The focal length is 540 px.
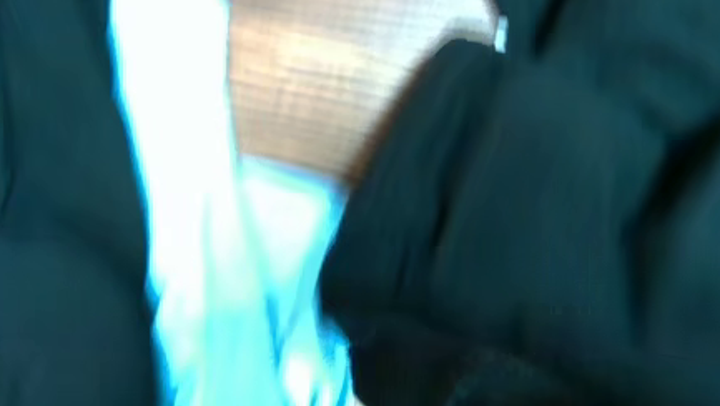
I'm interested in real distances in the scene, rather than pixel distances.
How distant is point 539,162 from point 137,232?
17.3 cm

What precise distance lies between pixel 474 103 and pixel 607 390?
0.466ft

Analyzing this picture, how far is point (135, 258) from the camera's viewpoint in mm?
236

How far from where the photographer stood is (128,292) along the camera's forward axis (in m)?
0.233

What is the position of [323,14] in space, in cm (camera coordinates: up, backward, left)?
(8.3, -24.5, 1.5)

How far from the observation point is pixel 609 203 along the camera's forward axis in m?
0.234

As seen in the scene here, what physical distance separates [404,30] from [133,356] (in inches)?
7.11

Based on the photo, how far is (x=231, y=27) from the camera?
247mm

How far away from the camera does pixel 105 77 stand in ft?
0.773

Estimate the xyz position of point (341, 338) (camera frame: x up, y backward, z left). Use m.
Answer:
(-0.060, -0.241, 0.008)

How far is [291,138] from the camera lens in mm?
248

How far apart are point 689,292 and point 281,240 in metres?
0.186

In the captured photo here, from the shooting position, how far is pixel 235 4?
0.246 m

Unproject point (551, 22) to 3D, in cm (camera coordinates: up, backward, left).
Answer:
(8.2, -23.8, -8.7)

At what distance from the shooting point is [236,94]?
0.248 m

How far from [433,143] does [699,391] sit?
0.167m

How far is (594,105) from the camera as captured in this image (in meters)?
0.234

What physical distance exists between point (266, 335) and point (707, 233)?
0.204 metres
